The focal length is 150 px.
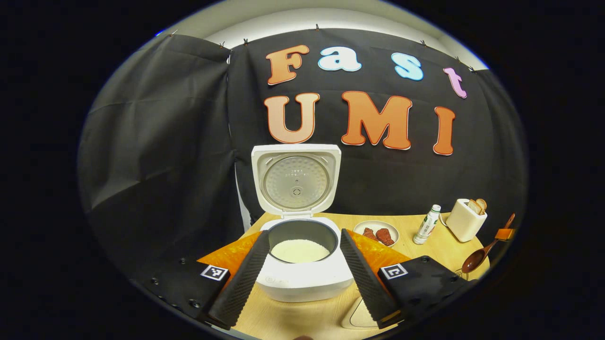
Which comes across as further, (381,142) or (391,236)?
(381,142)

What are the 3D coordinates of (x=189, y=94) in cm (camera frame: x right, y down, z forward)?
(-61.7, -48.5, 55.2)

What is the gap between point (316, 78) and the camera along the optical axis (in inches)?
26.27

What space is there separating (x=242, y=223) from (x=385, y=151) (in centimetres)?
122.0

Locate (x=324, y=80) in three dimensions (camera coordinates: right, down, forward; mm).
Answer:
(119, -547, 657)

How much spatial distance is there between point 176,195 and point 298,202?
0.64 m

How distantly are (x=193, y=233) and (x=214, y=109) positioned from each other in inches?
34.73

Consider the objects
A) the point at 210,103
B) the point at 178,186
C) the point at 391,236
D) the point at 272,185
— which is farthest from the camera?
the point at 210,103

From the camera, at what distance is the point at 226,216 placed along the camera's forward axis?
96.5 centimetres

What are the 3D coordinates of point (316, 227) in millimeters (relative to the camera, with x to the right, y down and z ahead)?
(51, 219, 493)

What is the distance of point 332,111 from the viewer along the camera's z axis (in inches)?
27.45

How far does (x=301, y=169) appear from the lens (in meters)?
0.42

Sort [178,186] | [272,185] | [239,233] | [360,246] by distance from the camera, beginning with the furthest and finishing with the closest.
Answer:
[239,233]
[178,186]
[272,185]
[360,246]

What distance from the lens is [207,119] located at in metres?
0.73

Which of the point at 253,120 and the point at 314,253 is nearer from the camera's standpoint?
the point at 314,253

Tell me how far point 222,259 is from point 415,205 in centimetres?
90.8

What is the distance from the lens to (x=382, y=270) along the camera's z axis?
6.2 cm

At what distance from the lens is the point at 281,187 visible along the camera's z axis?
454 millimetres

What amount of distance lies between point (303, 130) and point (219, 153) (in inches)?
22.19

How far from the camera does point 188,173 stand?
0.65 m

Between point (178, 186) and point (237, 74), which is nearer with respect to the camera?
point (178, 186)

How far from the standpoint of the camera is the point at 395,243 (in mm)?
463

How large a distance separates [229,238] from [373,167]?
1.15 meters
